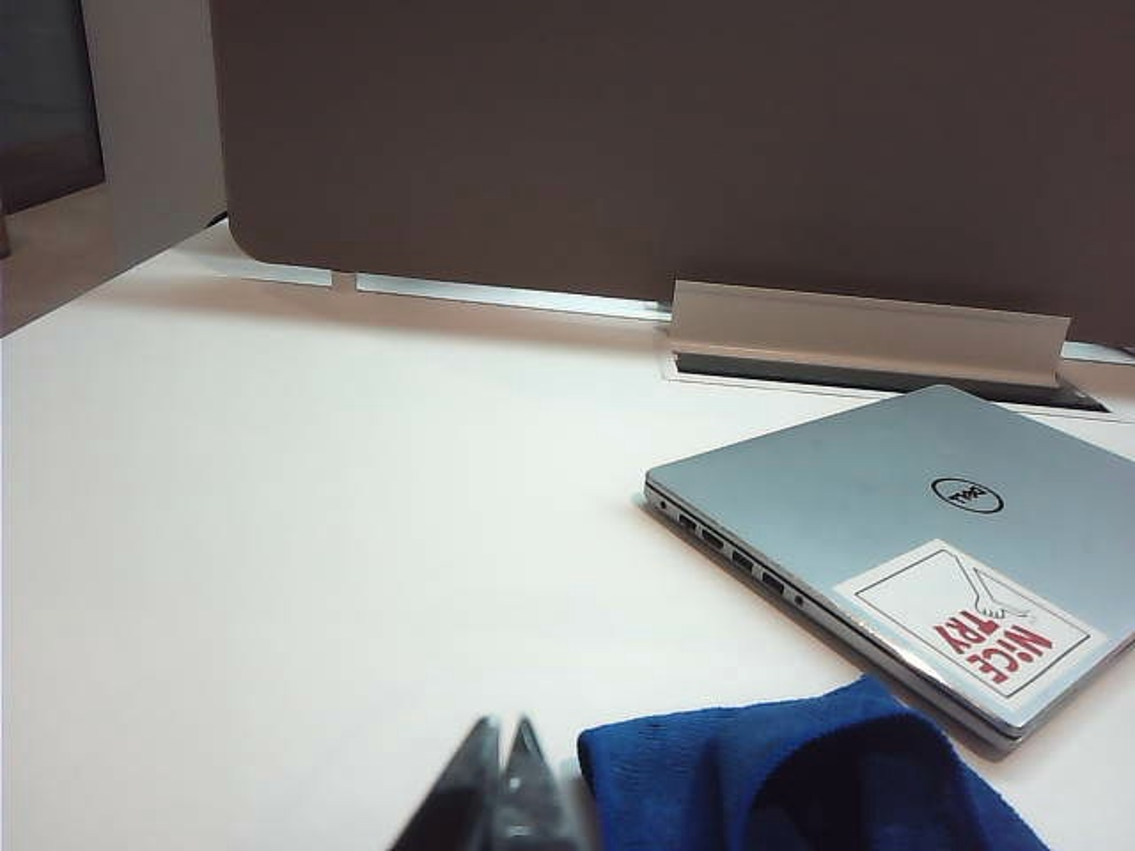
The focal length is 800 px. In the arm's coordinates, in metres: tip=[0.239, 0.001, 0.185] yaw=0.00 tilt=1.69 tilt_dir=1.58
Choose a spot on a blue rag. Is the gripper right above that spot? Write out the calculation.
Blue rag: pixel (807, 780)
Spot straight below the gripper: below the image
Gap right in the image ≈ 0.091 m
Gap up in the image ≈ 0.125 m
Image right, in the arm's axes = (cos(yaw), sin(yaw)) = (cos(0.00), sin(0.00)) = (1.000, 0.000)
Image up, in the arm's axes = (-sin(yaw), cos(yaw)) = (0.000, 1.000)
Move = gap right * image right + gap up * image up = 0.091 * (1.000, 0.000) + 0.125 * (0.000, 1.000) = (0.091, 0.125) m
Target = tip + move = (0.239, 0.001) + (0.091, 0.125) = (0.330, 0.126) m
Length of the move = sqrt(0.091^2 + 0.125^2) = 0.155 m
Lined up (within 0.02 m)? 0.155 >= 0.02, so no
